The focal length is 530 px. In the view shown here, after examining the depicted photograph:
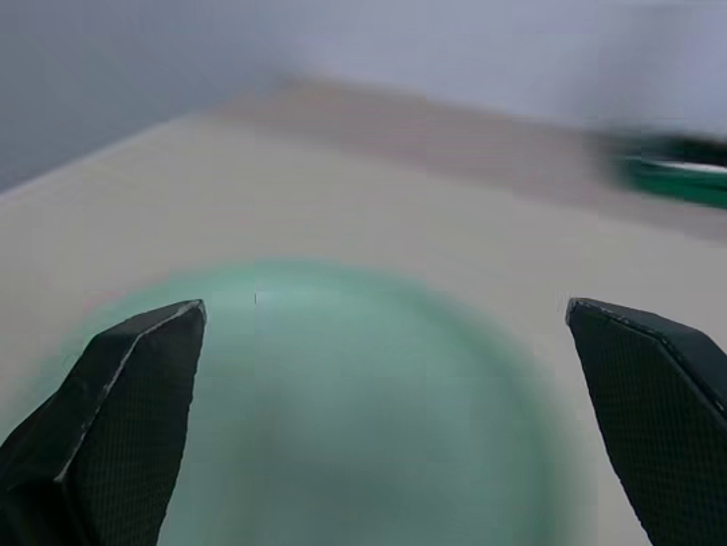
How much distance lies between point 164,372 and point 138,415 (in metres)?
0.010

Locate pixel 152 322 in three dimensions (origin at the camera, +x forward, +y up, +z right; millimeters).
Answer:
(81, -8, -33)

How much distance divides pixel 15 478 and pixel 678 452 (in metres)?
0.080

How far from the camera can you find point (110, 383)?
0.065 meters

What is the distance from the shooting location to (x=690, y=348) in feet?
0.243

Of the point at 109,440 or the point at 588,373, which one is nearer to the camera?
the point at 109,440

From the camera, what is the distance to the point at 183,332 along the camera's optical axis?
0.091 meters

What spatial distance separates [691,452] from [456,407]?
0.157 meters

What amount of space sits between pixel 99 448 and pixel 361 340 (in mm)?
195

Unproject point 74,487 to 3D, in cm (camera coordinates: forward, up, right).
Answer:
(5.6, -2.3, -3.1)

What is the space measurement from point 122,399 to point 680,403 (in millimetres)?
72

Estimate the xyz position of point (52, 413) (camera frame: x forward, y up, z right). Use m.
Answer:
(0.062, -0.017, -0.037)

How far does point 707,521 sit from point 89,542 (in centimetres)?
7.2

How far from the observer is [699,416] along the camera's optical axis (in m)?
0.066

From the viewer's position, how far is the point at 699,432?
0.218 ft

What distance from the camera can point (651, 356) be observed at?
77 millimetres

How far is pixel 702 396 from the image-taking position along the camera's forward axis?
67 mm

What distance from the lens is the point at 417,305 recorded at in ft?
0.914

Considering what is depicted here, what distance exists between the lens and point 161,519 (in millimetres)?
76
